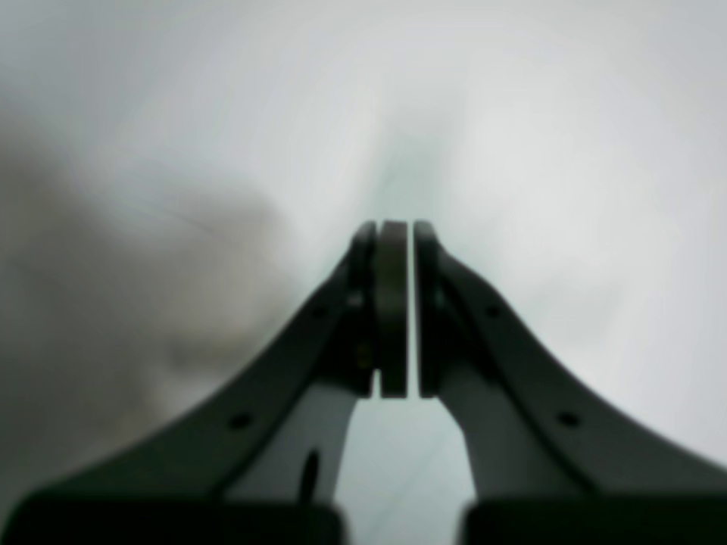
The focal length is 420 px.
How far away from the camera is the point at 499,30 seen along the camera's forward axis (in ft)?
0.723

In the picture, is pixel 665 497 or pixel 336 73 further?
pixel 336 73

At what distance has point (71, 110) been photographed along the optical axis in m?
0.195

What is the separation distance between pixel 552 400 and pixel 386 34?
0.692ft

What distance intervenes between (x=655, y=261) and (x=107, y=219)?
0.265 meters

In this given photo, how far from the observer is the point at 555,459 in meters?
0.050

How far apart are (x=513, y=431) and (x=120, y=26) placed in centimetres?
23.9

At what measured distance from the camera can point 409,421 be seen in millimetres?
185

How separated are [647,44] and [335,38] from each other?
0.183 meters

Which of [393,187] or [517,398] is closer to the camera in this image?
[517,398]

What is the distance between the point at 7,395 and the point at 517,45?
286 mm

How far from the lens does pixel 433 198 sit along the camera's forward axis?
20.2cm

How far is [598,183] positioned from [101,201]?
0.785 ft

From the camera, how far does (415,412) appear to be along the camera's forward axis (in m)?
0.185

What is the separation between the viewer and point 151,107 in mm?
198

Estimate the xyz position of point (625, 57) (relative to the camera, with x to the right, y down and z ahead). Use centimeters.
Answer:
(15.2, -12.5, 22.5)

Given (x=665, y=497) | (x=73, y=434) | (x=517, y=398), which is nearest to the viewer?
(x=665, y=497)

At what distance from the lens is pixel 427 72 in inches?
8.37

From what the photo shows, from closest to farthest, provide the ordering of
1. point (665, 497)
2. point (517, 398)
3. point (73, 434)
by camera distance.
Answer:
point (665, 497), point (517, 398), point (73, 434)

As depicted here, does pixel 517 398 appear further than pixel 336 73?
No

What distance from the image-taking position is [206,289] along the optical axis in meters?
0.187

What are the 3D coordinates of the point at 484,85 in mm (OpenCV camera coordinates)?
(64, -99, 214)

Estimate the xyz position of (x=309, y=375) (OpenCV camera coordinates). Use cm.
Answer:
(-0.9, 1.7, 7.0)
